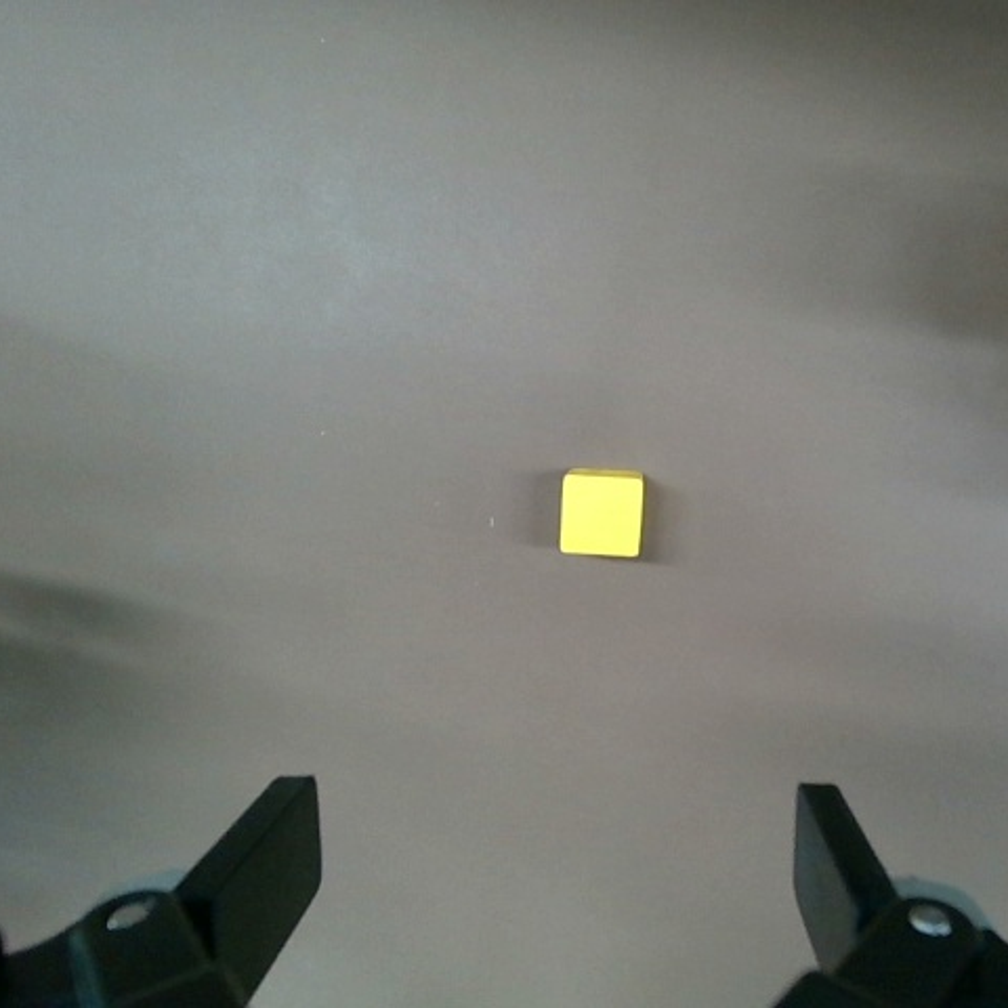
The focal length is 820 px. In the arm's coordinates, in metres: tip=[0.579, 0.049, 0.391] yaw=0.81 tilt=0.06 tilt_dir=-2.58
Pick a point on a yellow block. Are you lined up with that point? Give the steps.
Yellow block: at (601, 498)
Where the gripper would land: (626, 547)
Offset right in the image: about -0.015 m
Offset up in the image: about 0.030 m
Image right, in the arm's axes = (cos(yaw), sin(yaw)) = (cos(0.81), sin(0.81)) = (0.689, 0.724)
Image up, in the arm's axes = (-sin(yaw), cos(yaw)) = (-0.724, 0.689)
Move = offset right * image right + offset up * image up = -0.015 * (0.689, 0.724) + 0.030 * (-0.724, 0.689) = (-0.032, 0.010) m
New position = tip + move = (0.579, 0.049) + (-0.032, 0.010) = (0.547, 0.059) m
Length of the move = sqrt((-0.032)^2 + 0.010^2) = 0.034 m
Lined up (within 0.02 m)? 0.034 >= 0.02, so no
